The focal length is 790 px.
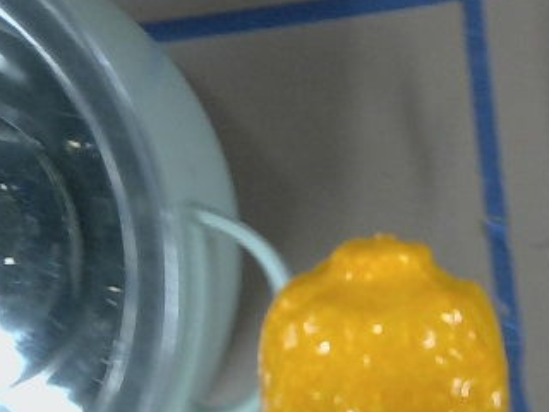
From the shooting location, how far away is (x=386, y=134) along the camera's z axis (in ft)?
1.190

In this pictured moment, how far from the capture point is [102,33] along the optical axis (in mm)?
247

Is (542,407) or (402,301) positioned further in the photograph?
(542,407)

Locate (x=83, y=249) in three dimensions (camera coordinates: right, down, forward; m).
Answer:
(-0.080, 0.018, 0.338)

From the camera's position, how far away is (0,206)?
0.341 meters

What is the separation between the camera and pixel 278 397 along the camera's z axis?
0.138 m

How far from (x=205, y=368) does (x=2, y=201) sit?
0.130 meters

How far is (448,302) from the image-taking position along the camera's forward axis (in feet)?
0.451

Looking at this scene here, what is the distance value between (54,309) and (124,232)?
113mm

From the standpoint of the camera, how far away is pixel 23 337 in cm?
34.1

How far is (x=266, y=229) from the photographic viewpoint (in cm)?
37.0

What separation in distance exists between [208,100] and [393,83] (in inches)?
3.37

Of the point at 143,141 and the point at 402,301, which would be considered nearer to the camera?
the point at 402,301

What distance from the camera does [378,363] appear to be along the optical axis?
13.1 cm

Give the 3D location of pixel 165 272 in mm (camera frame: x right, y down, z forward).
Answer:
(-32, 20, 237)

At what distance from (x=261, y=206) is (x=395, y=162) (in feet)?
0.214

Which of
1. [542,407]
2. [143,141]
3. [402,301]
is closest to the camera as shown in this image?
[402,301]

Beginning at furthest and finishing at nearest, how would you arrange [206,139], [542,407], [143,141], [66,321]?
[542,407] → [66,321] → [206,139] → [143,141]

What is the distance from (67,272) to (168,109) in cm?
11.1

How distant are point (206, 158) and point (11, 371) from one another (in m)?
0.137

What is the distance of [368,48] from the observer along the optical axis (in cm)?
36.2

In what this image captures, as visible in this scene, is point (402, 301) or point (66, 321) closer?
point (402, 301)

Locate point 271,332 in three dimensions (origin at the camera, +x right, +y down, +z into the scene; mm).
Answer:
(0, 23, 143)
